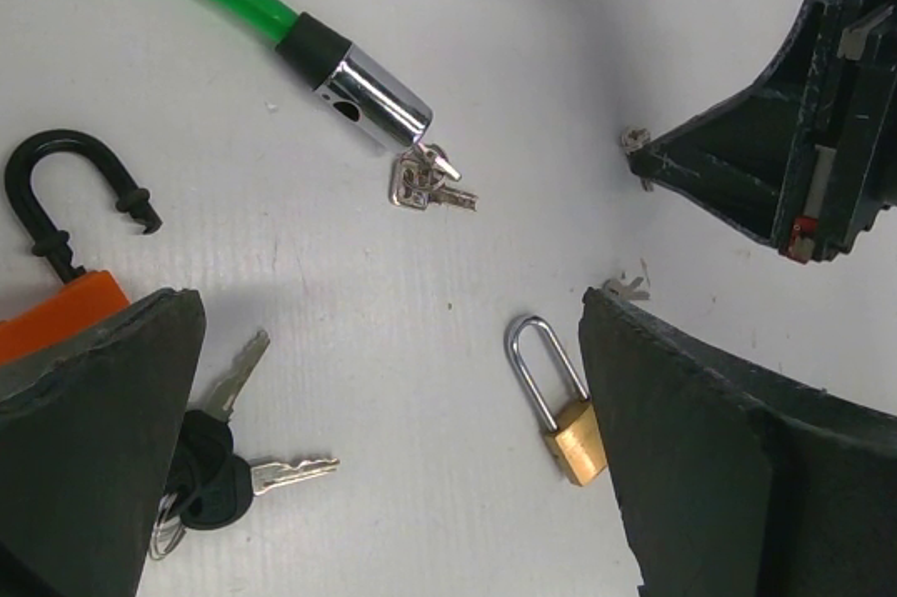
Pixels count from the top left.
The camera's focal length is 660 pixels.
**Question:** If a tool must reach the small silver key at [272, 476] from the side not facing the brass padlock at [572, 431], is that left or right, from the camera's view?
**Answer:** Left

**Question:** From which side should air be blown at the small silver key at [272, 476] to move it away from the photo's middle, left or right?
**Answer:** Right

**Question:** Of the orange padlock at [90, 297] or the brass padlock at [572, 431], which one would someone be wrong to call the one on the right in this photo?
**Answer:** The orange padlock

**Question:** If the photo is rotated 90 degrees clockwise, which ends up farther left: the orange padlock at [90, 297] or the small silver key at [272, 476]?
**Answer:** The small silver key

